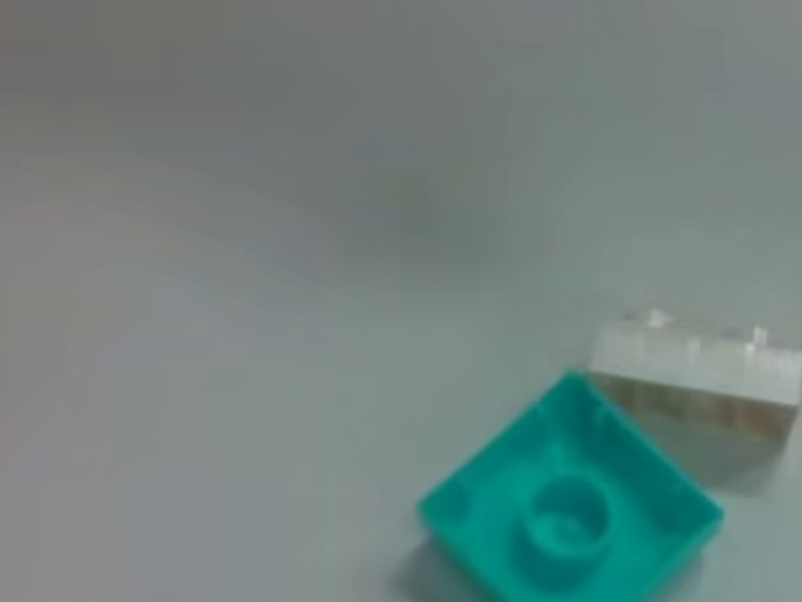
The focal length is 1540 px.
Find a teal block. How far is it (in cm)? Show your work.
Position in the image: (569, 516)
Endpoints: (493, 441), (648, 595)
Size in pixels = √((648 − 493)² + (595 − 441)²) = 218 px
True size ≈ 3.1 cm
Depth = focal length × true size / size in pixels = 1540 × 3.1 / 218 = 21.9 cm
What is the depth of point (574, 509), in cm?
22.2
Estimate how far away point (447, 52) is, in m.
0.260
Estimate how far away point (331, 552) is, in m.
0.229
